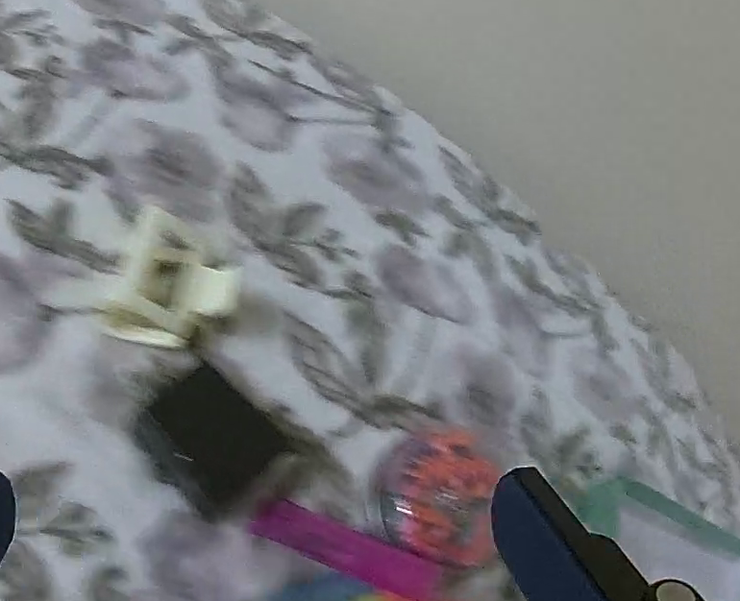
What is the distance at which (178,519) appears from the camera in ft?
0.69

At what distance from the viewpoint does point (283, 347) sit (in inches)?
10.73

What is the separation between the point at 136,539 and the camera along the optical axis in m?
0.20

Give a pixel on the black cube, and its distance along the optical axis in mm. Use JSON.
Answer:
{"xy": [219, 440], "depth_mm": 207}

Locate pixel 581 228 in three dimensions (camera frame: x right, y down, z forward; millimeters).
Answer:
(174, -58, 458)

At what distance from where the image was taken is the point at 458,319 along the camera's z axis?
13.57 inches

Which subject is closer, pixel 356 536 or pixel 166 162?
pixel 356 536

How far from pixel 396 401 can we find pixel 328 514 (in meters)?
0.07

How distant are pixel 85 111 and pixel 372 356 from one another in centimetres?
19.9

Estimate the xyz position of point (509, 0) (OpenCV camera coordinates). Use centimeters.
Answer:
(10.6, -20.6, 36.9)

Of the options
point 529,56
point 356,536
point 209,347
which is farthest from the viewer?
point 529,56

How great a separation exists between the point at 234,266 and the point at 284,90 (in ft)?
0.48

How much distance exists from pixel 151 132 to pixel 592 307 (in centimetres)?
33.1

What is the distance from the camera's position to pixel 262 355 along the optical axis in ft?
0.87

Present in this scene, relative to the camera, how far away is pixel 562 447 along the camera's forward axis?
1.121 feet

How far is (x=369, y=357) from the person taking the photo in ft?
0.97

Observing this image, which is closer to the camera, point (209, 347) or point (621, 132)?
point (209, 347)

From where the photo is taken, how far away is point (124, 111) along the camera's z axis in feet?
0.95
